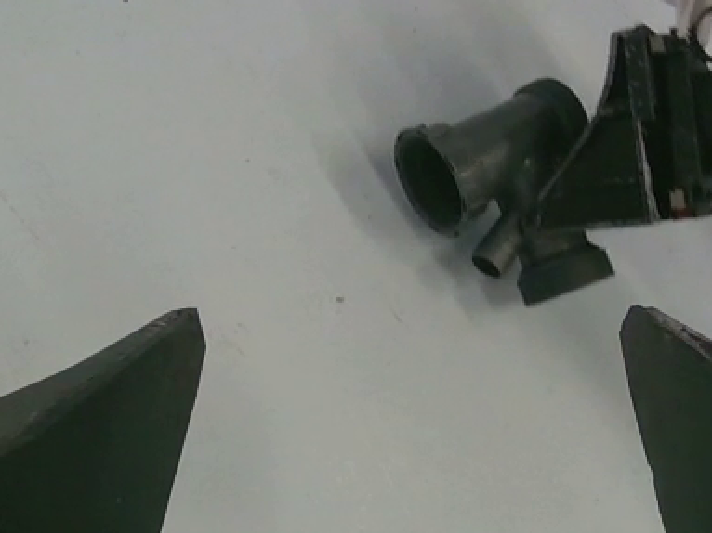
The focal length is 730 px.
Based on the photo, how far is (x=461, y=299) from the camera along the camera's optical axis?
0.450m

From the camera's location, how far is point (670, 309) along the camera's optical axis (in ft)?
1.654

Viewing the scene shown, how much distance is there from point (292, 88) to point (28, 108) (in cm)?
15.1

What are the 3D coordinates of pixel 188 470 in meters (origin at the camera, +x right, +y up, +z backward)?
(-0.081, -0.100, -0.369)

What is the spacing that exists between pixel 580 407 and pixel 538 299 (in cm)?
8.9

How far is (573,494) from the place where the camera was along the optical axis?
43.1 centimetres

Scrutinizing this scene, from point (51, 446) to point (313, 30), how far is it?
0.428m

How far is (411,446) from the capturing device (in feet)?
1.343

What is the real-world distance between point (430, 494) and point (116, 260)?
210 millimetres

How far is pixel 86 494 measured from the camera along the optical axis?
0.103 m

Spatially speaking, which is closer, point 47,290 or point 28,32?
point 47,290

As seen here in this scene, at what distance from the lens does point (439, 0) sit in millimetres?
529

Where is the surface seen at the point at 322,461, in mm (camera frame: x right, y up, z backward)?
(-17, -102, -391)

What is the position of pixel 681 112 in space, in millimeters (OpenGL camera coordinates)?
(162, 77, -346)

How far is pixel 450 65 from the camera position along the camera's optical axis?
511 mm

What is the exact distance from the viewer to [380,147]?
468 mm

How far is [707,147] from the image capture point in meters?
0.350

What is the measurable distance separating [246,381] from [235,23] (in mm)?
228

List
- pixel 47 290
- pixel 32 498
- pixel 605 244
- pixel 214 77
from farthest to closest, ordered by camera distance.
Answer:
pixel 605 244 → pixel 214 77 → pixel 47 290 → pixel 32 498

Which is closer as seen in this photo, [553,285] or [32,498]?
[32,498]

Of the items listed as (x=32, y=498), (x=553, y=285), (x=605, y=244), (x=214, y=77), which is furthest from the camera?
(x=605, y=244)
